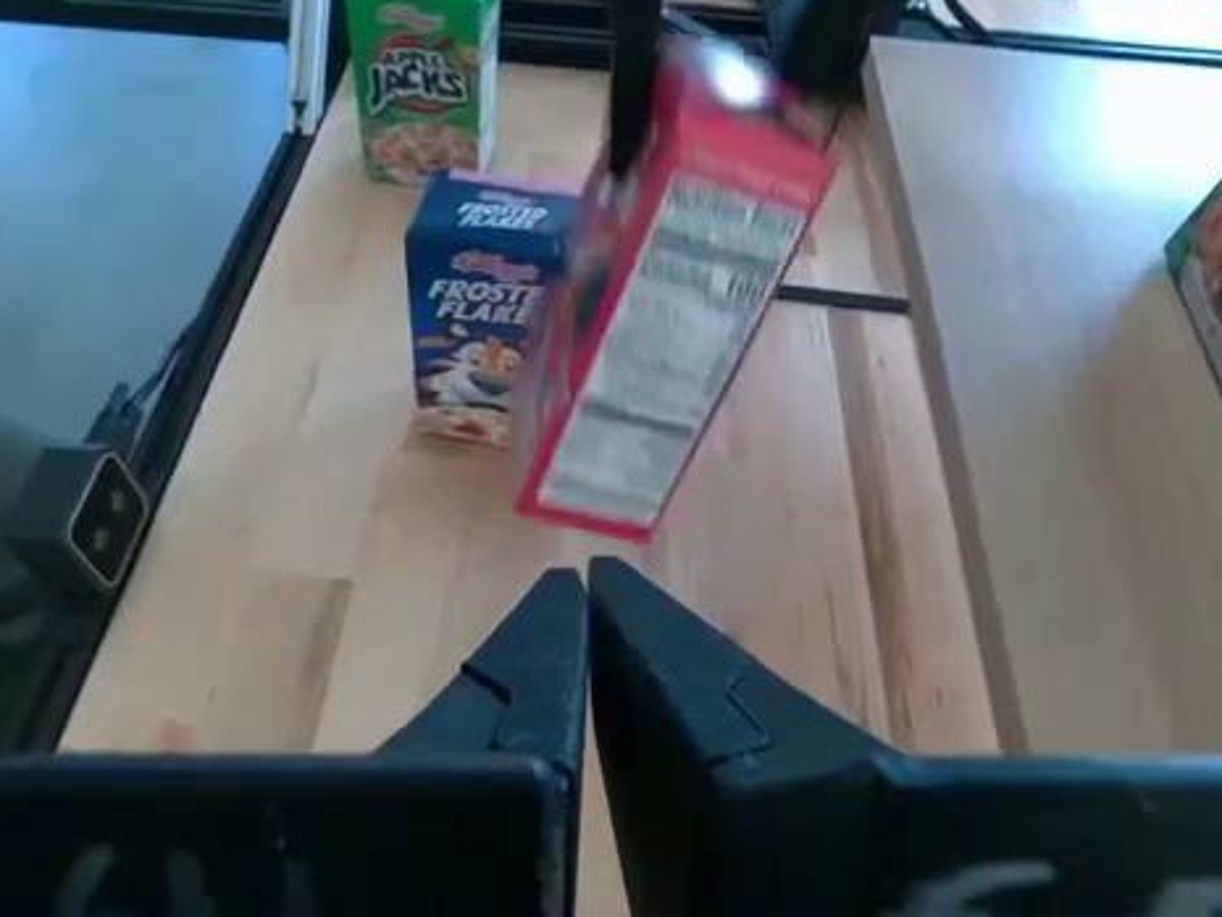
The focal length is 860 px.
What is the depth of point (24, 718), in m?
0.323
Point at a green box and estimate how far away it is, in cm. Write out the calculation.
Position in the image: (419, 11)
Opposite edges: (356, 77), (495, 77)
Apparent span = 495 − 356 = 139 px
True span ≈ 7.8 cm
Depth = focal length × true span / apparent span = 860 × 7.8 / 139 = 48.3 cm
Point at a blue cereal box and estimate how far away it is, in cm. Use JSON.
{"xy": [487, 229], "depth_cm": 31.4}
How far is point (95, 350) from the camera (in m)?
1.427
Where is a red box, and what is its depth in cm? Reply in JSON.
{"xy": [687, 232], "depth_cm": 21.5}
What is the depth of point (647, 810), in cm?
7.5
